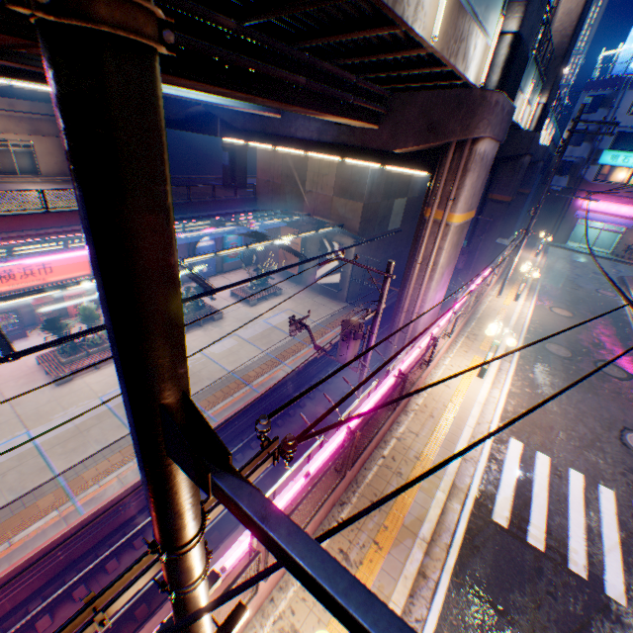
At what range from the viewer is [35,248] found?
1633 cm

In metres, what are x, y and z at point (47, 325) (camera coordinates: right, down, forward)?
(-14.28, 0.50, 16.83)

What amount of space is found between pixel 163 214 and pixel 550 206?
4697cm

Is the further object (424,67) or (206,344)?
(206,344)

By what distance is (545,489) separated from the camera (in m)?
8.42

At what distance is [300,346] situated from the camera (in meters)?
22.9

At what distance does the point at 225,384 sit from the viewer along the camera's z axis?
18.6 meters

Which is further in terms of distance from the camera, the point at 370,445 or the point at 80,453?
the point at 80,453

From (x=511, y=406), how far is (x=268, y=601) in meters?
9.75

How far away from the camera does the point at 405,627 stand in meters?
0.71

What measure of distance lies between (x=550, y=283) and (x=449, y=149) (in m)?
17.7

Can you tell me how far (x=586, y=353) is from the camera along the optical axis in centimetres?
1516

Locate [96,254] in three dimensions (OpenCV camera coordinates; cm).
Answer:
(-52, -15, 75)

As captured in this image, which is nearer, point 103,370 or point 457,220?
point 457,220

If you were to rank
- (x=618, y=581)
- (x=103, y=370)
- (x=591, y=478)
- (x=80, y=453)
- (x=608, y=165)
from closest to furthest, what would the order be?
(x=618, y=581) → (x=591, y=478) → (x=80, y=453) → (x=103, y=370) → (x=608, y=165)

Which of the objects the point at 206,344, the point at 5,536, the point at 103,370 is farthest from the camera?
the point at 206,344

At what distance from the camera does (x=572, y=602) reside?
626 centimetres

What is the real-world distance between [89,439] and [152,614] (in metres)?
7.65

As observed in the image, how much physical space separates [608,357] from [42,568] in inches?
972

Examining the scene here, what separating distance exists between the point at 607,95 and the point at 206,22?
4246cm

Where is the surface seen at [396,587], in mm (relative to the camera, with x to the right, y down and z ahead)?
(1497, 5085, 5949)

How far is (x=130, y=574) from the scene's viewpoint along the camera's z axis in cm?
162

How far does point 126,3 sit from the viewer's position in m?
0.56
